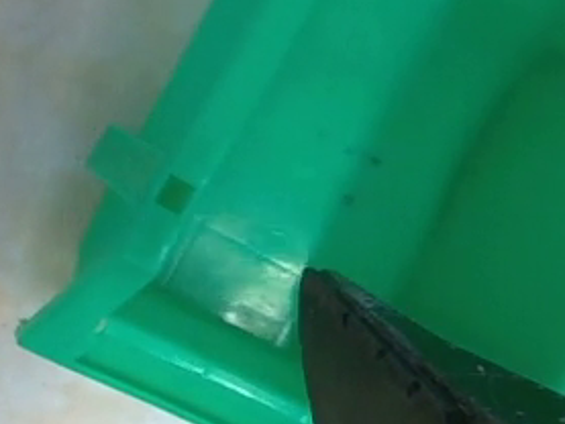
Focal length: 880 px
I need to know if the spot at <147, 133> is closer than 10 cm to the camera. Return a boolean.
false
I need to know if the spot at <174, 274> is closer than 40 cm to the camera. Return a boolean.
true
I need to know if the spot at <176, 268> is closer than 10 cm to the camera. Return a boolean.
false
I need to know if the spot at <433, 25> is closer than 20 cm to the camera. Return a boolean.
false
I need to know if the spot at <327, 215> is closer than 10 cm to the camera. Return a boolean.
false
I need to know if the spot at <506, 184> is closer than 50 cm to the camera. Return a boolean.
true
